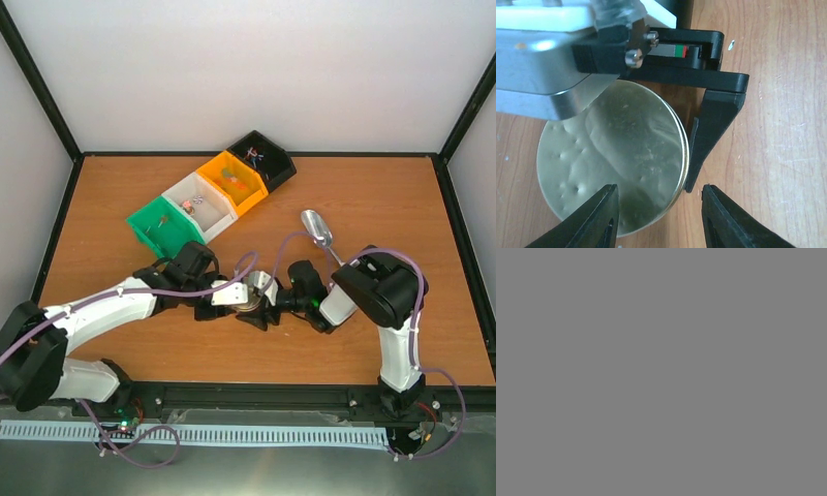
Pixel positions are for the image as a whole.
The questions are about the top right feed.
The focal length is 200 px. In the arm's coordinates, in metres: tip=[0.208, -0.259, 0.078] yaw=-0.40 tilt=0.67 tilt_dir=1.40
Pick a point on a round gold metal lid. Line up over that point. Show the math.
Round gold metal lid: at (610, 160)
Where the gripper would land: (663, 196)
Error right in the picture: about -0.031 m
Error up in the picture: about 0.017 m
Picture right, in the arm's axes = (cos(yaw), sin(yaw)) = (cos(-0.40), sin(-0.40)) = (0.921, -0.389)
Picture up, in the arm's axes = (-sin(yaw), cos(yaw)) = (0.389, 0.921)
Move = error right * picture right + error up * picture up = -0.031 * (0.921, -0.389) + 0.017 * (0.389, 0.921) = (-0.022, 0.028) m
New position = tip + move = (0.208, -0.259) + (-0.022, 0.028) = (0.186, -0.231) m
Distance to move = sqrt((-0.022)^2 + 0.028^2) = 0.036 m
Lined up before the move (within 0.02 m)? 0.036 >= 0.02, so no
